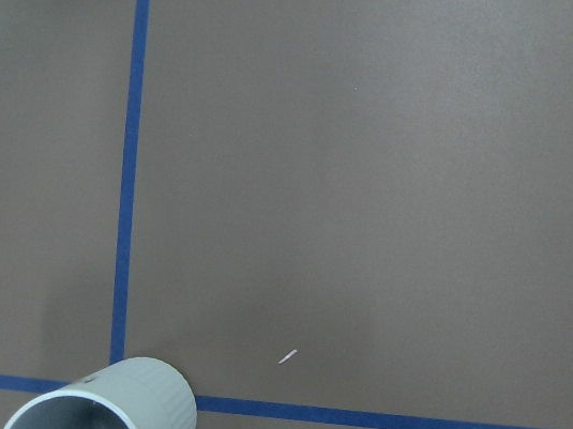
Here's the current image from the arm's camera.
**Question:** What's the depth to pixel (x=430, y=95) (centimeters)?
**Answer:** Depth: 34 cm.

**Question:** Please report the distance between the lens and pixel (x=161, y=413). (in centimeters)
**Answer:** 28 cm.

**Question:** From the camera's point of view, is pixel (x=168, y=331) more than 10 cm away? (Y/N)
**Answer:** Y

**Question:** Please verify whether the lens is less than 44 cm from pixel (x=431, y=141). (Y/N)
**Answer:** Y

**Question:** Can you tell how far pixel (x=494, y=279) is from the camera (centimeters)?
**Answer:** It's about 32 cm away.

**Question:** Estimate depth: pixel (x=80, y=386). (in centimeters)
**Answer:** The camera is 26 cm from pixel (x=80, y=386).

